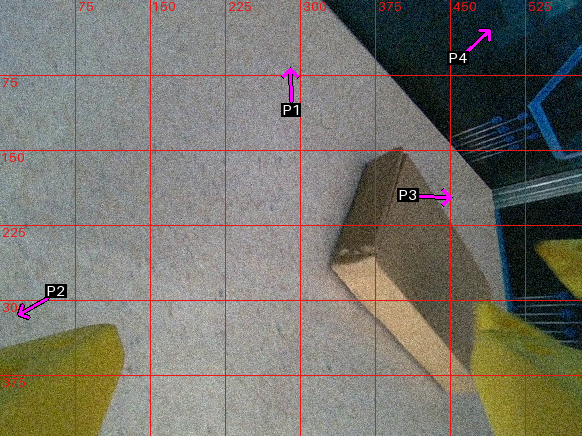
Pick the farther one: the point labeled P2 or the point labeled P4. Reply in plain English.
Of the point labeled P2 and the point labeled P4, the one with the larger depth is the point labeled P4.

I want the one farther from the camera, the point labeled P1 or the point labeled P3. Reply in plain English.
From the camera's viewpoint, the farther of the point labeled P1 and the point labeled P3 is the point labeled P3.

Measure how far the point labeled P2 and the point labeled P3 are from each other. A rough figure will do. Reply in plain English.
The point labeled P2 and the point labeled P3 sit about 642 mm from each other.

